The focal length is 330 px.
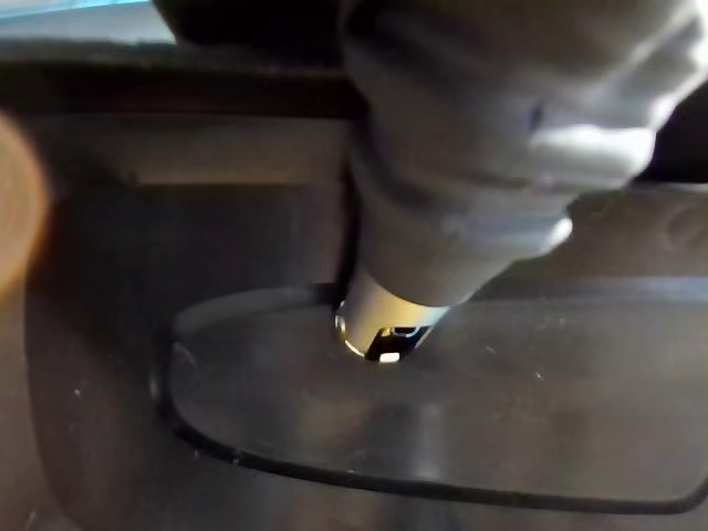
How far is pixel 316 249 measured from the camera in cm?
13.2

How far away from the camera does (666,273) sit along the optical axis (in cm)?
15.4

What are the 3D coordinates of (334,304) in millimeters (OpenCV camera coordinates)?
(-13, 13, 153)

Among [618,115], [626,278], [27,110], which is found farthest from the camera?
[626,278]

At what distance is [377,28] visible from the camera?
0.06 metres

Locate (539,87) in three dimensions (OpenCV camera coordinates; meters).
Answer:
(0.029, -0.031, 0.056)

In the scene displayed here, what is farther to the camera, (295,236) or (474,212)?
(295,236)

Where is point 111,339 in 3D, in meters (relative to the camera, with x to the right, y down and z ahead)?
(-0.136, 0.034, 0.181)

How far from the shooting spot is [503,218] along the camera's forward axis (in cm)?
8.3

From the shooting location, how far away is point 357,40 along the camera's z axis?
0.07 metres

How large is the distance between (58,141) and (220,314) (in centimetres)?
8.0

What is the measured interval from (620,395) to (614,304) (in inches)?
2.37

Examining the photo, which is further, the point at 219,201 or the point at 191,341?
the point at 191,341

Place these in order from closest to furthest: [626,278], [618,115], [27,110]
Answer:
[618,115] → [27,110] → [626,278]

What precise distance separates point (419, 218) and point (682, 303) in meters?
0.16

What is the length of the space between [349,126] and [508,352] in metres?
0.14

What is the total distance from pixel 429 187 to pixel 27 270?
193mm

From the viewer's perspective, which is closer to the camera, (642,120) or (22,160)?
(642,120)

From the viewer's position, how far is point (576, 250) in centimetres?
14.7

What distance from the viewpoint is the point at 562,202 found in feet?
0.26

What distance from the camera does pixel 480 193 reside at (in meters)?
0.08

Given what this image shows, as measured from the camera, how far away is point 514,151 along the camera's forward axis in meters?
0.07

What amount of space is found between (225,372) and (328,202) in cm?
13.7
